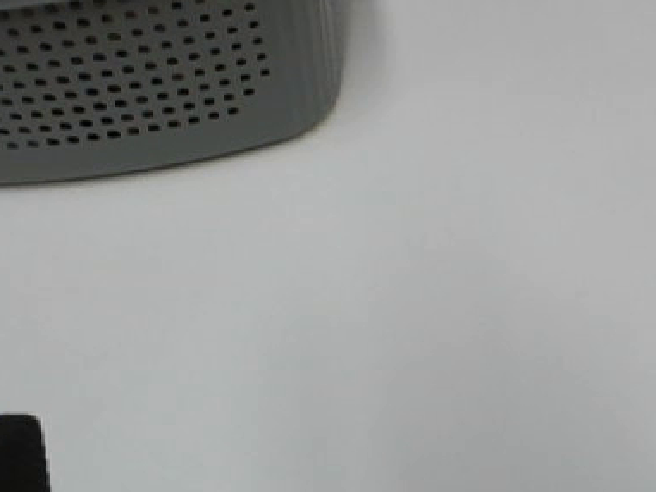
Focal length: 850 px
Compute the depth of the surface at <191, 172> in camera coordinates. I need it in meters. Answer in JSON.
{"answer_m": 0.464}
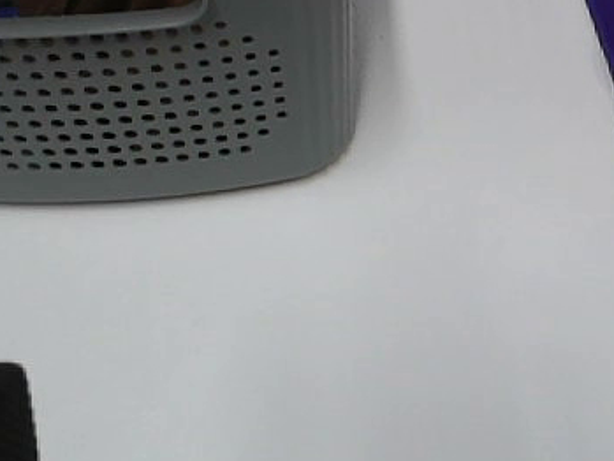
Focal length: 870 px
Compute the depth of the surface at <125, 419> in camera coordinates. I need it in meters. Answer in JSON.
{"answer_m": 0.394}
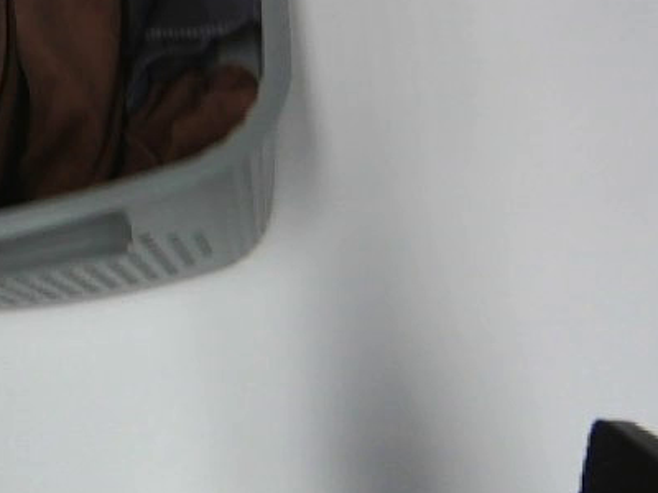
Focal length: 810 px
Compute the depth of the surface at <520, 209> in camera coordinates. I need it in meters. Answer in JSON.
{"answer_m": 0.462}
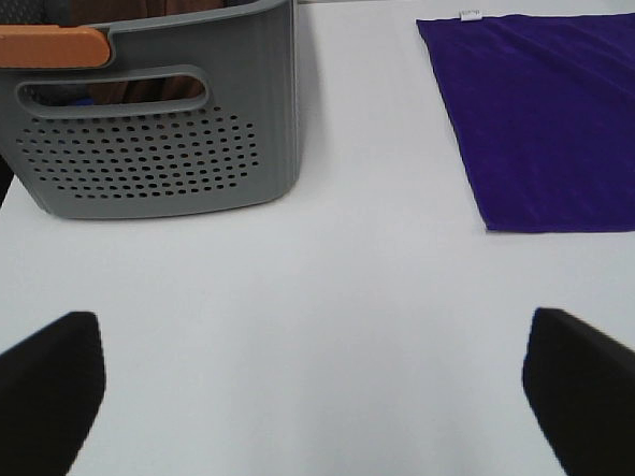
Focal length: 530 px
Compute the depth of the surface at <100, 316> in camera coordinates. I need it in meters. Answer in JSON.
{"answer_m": 0.404}
